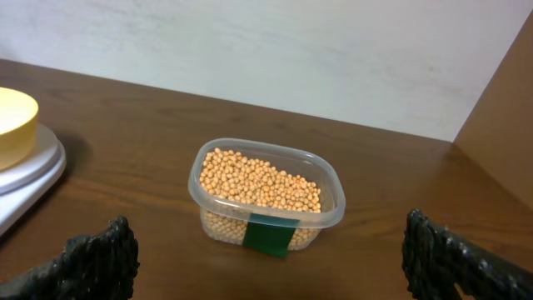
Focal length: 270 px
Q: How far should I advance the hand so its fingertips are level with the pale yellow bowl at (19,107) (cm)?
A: Approximately 19.9 cm.
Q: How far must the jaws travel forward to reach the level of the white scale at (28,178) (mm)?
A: Approximately 155 mm.
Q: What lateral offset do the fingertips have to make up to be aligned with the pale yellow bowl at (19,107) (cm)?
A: Left by 25.8 cm.
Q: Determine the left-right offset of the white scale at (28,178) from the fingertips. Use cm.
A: Left by 23.4 cm.
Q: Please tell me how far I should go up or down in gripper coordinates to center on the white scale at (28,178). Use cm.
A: Down by 6.6 cm.
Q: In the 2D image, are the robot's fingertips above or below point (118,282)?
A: Above.
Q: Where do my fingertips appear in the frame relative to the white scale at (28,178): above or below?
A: Below.
